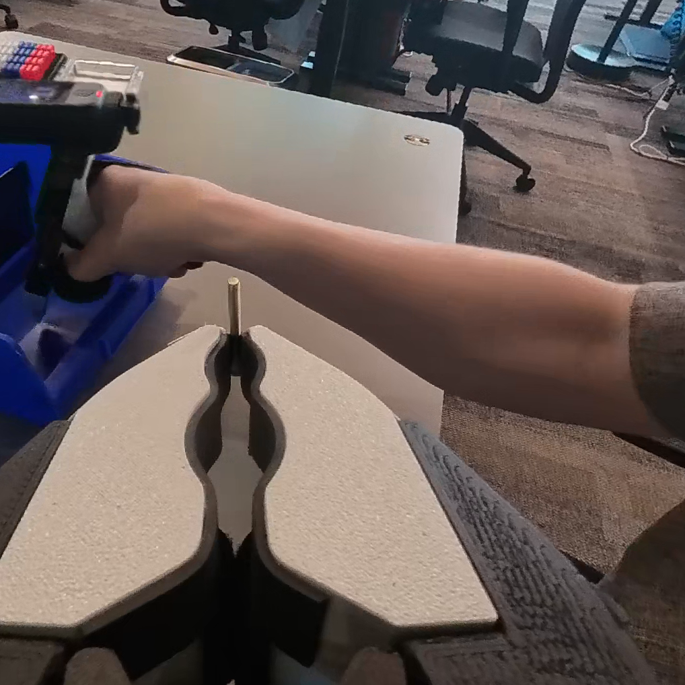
[request] How far away from the viewer does the spot at pixel (538, 393) sit? Round it. Spell it out.
[reply] Thirty-eight centimetres.
[request] Which one is farther, camera-wise: the spot at pixel (618, 531) or the spot at pixel (347, 465)?
[reply] The spot at pixel (618, 531).
[request] How much distance lies between the spot at pixel (65, 348) and the spot at pixel (102, 407), point to point? Round it. Spell it out.
[reply] Thirty-four centimetres.
[request] Find the distance between the spot at pixel (65, 348) and the camera. Round it. Spell it out.
[reply] Thirty-nine centimetres.
[request] Of the spot at pixel (117, 340) and the spot at pixel (102, 407), which one is farther from the camera?
[reply] The spot at pixel (117, 340).
